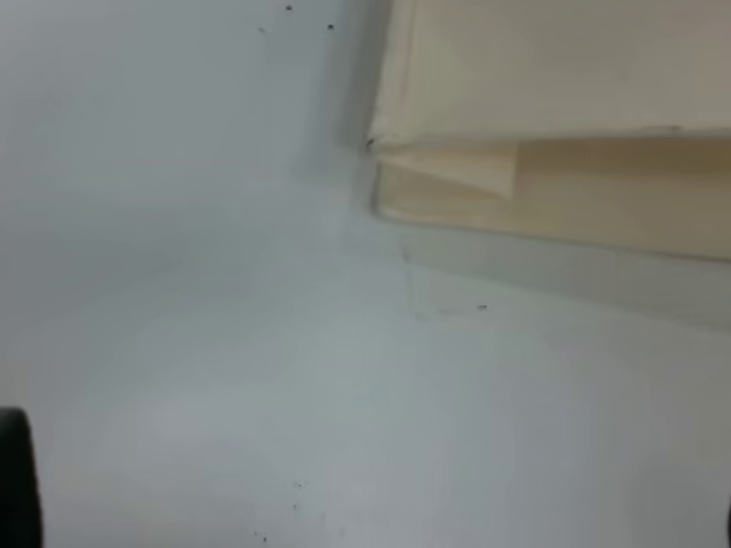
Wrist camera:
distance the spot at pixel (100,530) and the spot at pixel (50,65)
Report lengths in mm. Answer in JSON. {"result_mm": 225}
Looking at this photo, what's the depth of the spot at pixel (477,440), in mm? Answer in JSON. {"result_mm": 382}
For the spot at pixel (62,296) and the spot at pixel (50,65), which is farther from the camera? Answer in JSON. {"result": "spot at pixel (50,65)"}
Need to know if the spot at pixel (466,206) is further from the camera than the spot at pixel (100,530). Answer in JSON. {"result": true}
